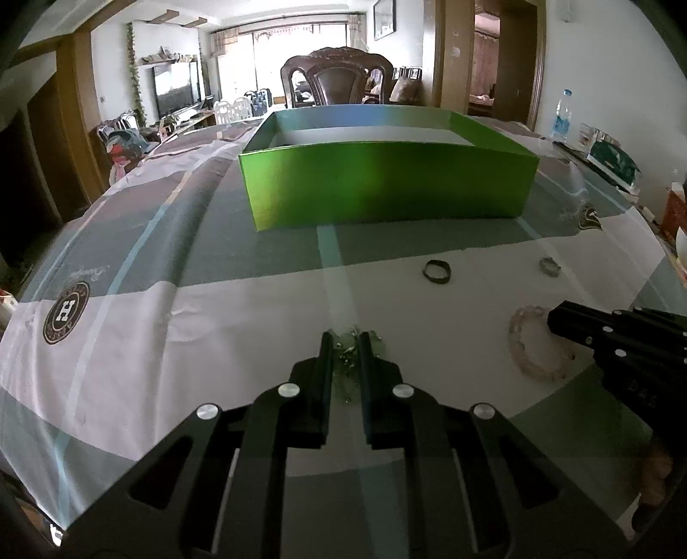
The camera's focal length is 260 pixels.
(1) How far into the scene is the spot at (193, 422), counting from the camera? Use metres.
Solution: 0.057 m
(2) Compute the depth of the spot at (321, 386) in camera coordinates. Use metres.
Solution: 0.081 m
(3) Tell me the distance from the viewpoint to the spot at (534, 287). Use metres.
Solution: 0.170 m
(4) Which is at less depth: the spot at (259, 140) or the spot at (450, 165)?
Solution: the spot at (450, 165)
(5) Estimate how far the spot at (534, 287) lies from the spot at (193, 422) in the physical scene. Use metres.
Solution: 0.227 m
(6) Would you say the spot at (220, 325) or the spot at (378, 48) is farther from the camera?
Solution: the spot at (378, 48)
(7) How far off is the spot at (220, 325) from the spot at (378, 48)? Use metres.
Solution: 5.028 m
